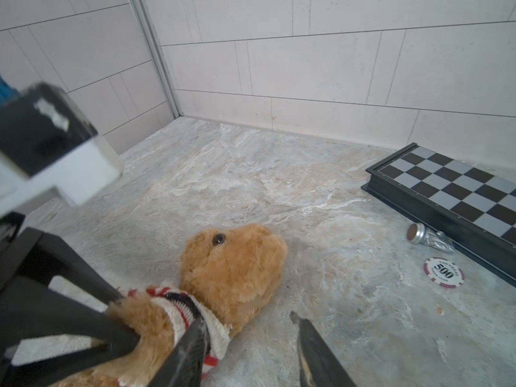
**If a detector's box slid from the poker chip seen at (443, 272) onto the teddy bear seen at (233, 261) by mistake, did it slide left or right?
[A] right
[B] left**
B

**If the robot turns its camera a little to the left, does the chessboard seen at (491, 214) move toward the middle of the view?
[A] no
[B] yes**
A

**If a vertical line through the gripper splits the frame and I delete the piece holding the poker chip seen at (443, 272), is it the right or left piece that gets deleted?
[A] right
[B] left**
A

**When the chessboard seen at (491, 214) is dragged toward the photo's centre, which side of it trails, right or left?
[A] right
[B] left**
A

